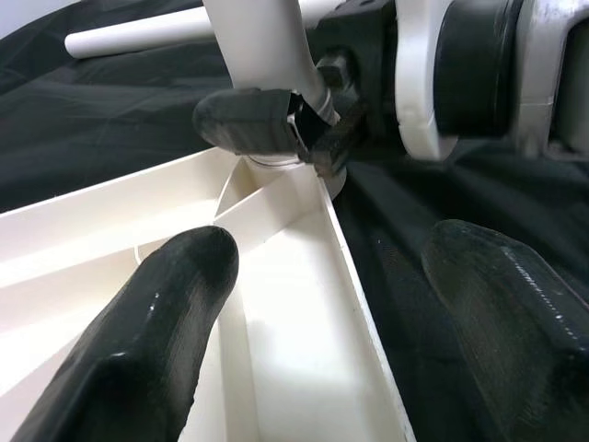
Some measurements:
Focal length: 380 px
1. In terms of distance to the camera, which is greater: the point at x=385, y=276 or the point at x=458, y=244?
the point at x=385, y=276
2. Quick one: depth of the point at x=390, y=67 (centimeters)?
12.4 cm
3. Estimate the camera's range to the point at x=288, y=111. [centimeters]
13.2 cm
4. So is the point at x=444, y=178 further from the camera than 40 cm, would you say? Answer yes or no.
no
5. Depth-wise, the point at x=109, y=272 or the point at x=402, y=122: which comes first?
the point at x=402, y=122
